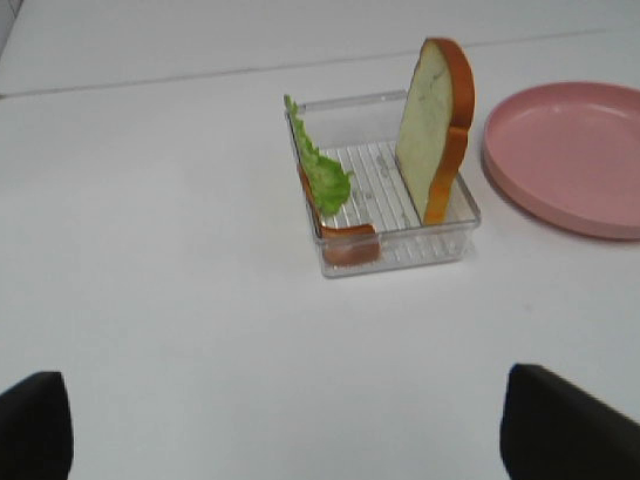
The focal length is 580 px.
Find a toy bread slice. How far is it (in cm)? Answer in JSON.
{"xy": [440, 108], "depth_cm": 46.6}
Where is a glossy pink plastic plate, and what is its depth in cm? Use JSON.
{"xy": [572, 149], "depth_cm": 57.7}
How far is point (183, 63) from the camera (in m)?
0.73
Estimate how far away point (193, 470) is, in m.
0.38
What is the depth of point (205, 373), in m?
0.43
